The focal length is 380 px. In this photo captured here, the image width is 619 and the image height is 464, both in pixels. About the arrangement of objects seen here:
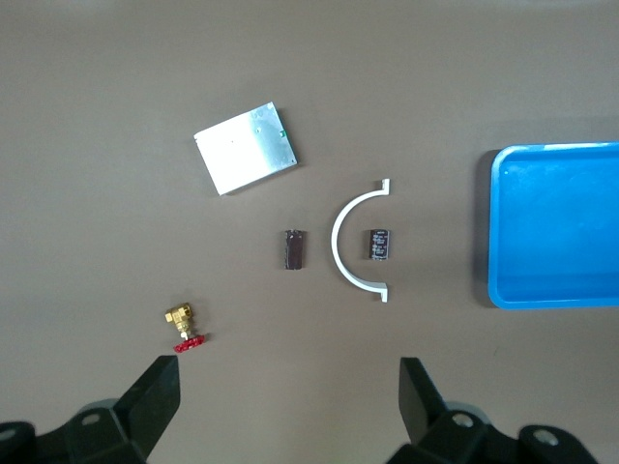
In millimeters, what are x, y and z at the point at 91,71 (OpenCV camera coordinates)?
(-351, -262, 589)

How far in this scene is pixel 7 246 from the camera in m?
0.627

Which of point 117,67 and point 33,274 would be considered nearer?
point 117,67

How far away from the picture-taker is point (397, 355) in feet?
2.144

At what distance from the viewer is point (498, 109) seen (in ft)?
1.957

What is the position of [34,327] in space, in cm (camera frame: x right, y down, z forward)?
(-48.4, 15.9, 64.7)

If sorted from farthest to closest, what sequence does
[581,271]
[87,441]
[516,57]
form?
[581,271]
[516,57]
[87,441]

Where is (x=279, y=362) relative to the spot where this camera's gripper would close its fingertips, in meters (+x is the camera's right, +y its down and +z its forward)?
(-0.048, 0.160, 0.492)

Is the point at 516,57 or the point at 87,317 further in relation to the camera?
the point at 87,317

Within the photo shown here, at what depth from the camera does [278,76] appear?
0.591 m

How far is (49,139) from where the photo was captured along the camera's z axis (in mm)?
604

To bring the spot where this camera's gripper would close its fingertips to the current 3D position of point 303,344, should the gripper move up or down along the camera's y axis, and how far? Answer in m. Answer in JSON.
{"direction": "down", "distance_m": 0.126}

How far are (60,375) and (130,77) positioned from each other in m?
0.528

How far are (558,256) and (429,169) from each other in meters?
0.266

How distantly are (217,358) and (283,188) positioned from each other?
31.8cm

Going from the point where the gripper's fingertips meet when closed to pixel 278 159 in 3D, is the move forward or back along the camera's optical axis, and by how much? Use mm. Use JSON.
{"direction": "forward", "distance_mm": 407}

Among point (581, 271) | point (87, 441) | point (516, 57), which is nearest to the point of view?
point (87, 441)

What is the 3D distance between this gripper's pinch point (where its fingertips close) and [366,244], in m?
0.476

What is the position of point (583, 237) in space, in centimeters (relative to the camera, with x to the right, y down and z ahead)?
(45.4, 0.2, 62.2)

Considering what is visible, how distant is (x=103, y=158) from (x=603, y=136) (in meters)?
0.813

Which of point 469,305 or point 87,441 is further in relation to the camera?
point 469,305

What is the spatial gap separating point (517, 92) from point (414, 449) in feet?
2.143

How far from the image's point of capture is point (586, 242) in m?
0.623

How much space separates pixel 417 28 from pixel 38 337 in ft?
2.687

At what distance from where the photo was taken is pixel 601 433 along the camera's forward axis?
0.673m

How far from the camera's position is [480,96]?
1.948 ft

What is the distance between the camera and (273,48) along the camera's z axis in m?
0.585
